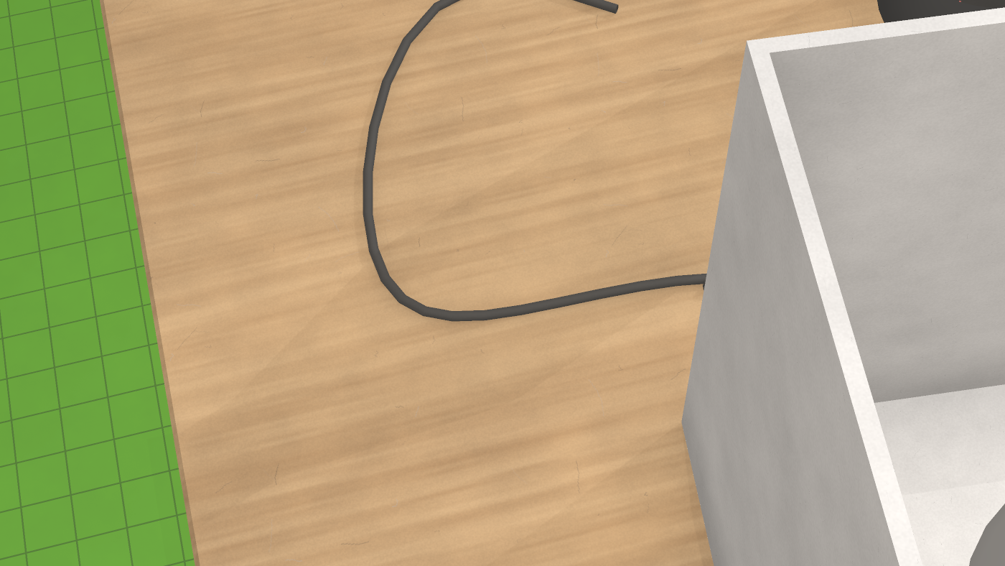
> Is pixel (370, 177) or is pixel (694, 366) the farther one from the camera?
Pixel (370, 177).
> What distance separates pixel (812, 181) from the camera, in cm?
44.4 cm.
> Looking at this photo, what's the depth of pixel (924, 460), in cm?
56.7 cm.
> Can you tell how far pixel (937, 439) is from the camera, in cm?
57.1 cm.
> So how far is pixel (937, 439) from pixel (924, 460), in cm?
1.0 cm.
> whether pixel (985, 503) is farther from the viewer than pixel (101, 0)
(yes/no)
No.
